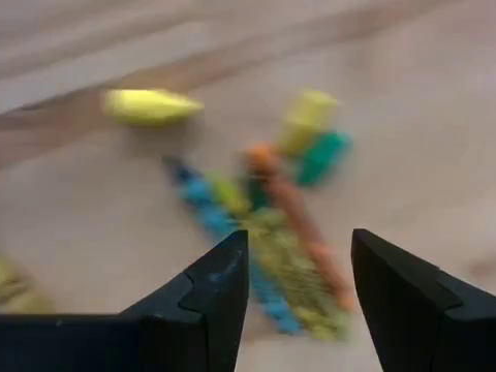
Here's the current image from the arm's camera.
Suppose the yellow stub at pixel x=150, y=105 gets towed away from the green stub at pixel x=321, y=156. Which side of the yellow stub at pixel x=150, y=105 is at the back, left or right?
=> right
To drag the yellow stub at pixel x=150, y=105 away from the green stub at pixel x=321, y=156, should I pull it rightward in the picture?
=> no
